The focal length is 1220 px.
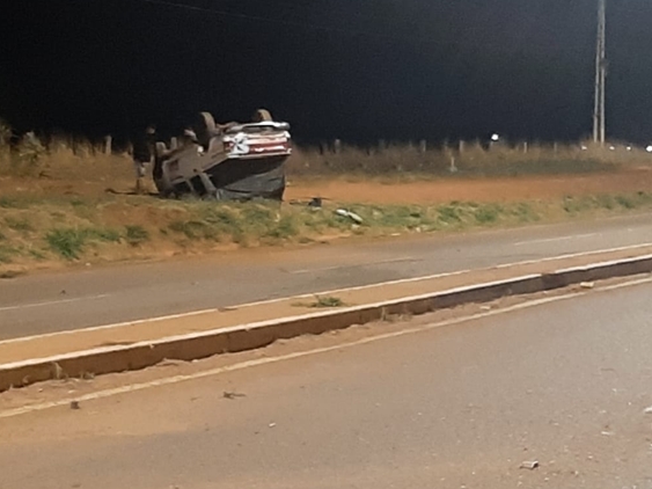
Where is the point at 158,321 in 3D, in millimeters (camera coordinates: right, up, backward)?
(-1593, -731, -11572)

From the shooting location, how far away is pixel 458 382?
9.30 metres

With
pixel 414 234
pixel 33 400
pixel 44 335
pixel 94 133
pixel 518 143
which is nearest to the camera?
pixel 33 400

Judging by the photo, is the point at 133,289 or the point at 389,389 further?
the point at 133,289

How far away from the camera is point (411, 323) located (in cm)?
1222

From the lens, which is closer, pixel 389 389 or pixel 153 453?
pixel 153 453

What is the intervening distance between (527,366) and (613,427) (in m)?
2.12

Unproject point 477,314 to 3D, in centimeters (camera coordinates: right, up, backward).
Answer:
(161, -74, -1290)

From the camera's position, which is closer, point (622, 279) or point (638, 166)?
point (622, 279)

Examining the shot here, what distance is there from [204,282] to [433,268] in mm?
3500

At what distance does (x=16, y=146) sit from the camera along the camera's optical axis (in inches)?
1229

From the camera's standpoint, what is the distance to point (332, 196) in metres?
31.6

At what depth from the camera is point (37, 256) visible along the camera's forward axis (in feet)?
66.8

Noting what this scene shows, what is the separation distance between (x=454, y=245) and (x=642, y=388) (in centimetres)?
1454

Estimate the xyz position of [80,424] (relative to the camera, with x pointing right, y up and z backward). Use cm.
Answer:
(-159, -117, -789)

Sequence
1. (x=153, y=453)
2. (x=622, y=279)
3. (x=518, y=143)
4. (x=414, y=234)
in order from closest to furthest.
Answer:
1. (x=153, y=453)
2. (x=622, y=279)
3. (x=414, y=234)
4. (x=518, y=143)

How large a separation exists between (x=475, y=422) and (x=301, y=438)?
1216 mm

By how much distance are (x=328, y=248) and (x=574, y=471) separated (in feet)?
53.8

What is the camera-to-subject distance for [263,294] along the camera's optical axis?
15140mm

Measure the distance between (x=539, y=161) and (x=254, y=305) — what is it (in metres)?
37.0

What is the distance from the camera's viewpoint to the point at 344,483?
21.6 feet

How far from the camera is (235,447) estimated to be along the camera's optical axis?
7.37m

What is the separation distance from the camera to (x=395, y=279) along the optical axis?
54.6ft
